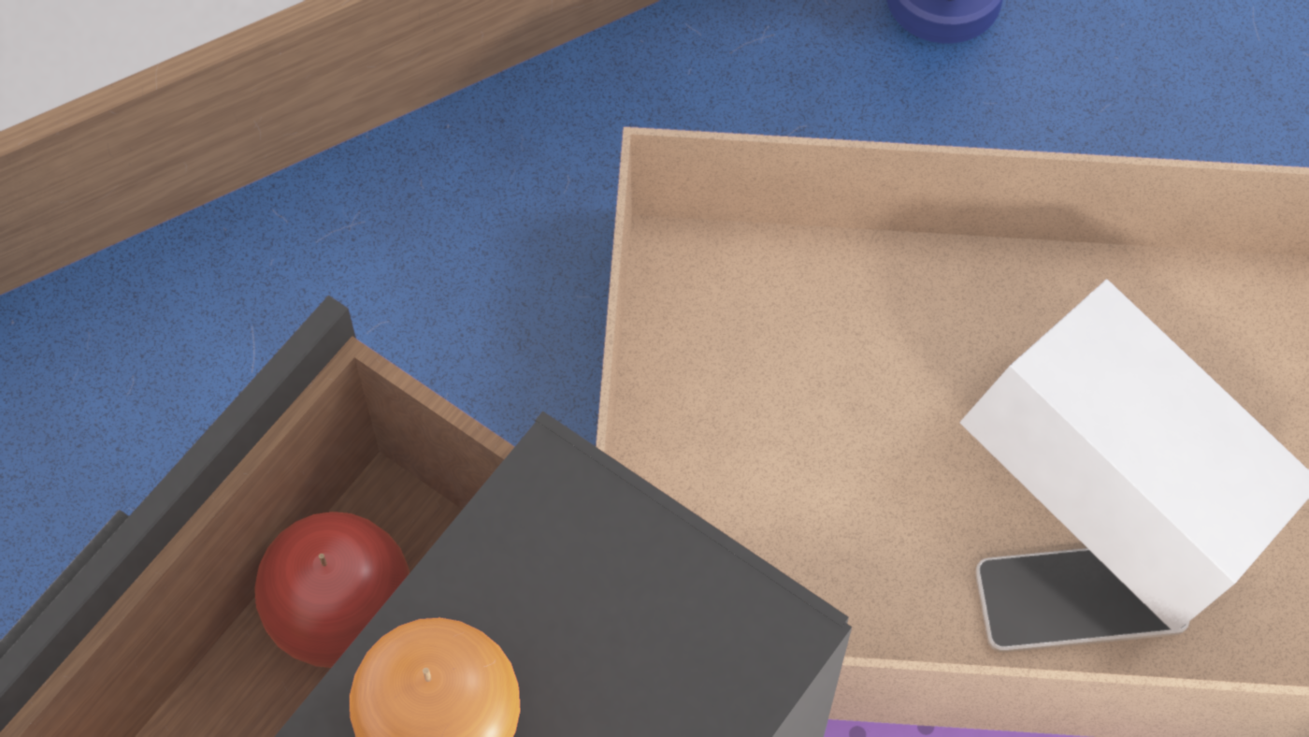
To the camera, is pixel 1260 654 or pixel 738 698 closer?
pixel 738 698

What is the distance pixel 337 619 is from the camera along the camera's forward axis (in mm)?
1020

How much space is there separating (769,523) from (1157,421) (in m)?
0.286

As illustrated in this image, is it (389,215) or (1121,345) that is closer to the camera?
(1121,345)

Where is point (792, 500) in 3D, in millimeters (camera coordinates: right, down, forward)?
(101, 97, 1595)

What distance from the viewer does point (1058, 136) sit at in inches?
68.41

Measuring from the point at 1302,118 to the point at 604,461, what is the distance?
97.9 cm

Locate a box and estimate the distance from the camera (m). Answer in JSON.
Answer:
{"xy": [1141, 455], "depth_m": 1.478}

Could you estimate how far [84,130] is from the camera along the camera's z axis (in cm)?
155.5

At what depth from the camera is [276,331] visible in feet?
5.436

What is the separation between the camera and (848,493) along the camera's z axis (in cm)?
159.8

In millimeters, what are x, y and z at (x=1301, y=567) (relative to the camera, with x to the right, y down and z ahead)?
(466, 143, 1574)

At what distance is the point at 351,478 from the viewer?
1.111 metres

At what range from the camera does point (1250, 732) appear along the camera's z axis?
1.488m

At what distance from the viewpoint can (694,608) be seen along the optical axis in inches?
36.88

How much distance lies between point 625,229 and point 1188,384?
42.0 centimetres

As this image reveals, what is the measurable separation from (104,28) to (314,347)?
6.159ft
